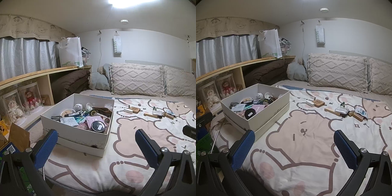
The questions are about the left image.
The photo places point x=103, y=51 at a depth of fifty-five inches.
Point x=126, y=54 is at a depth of fifty-two inches.
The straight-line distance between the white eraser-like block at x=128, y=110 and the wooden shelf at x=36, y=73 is twenty-six inches.
